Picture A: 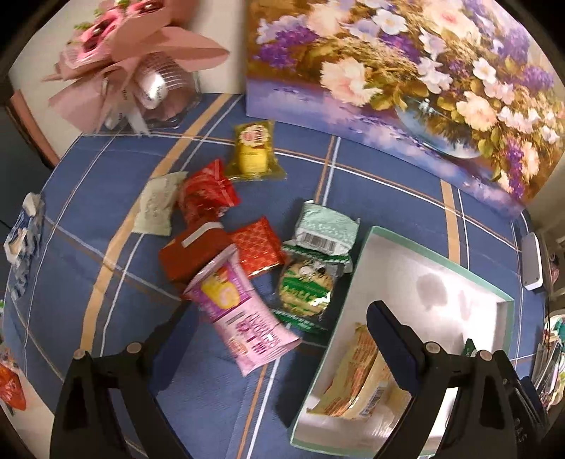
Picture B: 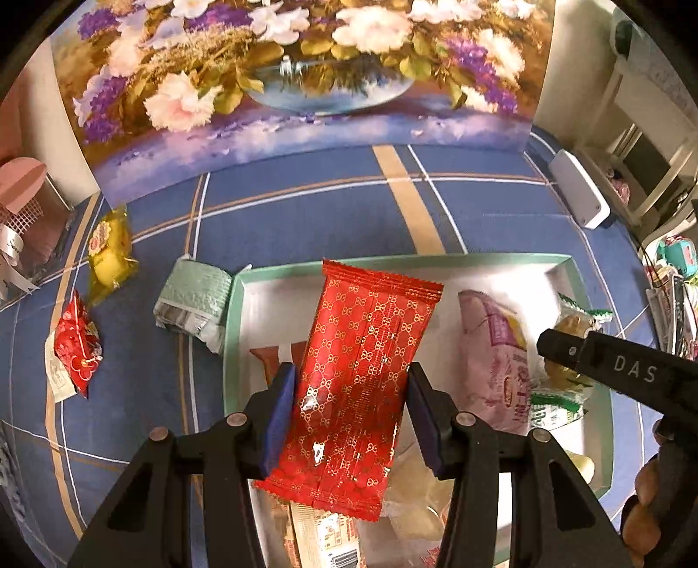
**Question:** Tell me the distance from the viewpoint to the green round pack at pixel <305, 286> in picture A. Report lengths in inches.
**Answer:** Roughly 7.5 inches.

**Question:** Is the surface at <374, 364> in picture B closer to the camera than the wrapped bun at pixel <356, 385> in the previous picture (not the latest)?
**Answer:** Yes.

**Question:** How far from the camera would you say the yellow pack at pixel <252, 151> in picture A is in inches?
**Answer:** Roughly 9.3 inches.

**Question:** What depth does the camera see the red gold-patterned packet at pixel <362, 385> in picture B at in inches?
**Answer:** Roughly 4.3 inches.

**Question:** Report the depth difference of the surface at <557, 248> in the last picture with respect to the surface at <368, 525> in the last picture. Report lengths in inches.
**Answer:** Roughly 3.8 inches.

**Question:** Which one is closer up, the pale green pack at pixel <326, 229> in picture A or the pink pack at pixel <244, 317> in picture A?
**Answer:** The pink pack.

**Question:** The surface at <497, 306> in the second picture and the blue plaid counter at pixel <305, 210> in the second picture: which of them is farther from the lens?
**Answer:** The blue plaid counter at pixel <305, 210> in the second picture.

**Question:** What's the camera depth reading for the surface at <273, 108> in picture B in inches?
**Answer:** Roughly 8.5 inches.

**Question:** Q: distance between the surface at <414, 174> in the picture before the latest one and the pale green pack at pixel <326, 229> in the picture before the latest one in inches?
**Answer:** Roughly 8.3 inches.

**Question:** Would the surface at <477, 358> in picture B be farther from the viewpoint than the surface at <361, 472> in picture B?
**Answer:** Yes.

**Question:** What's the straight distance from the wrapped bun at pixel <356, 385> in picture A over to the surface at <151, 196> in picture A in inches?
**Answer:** Roughly 11.9 inches.

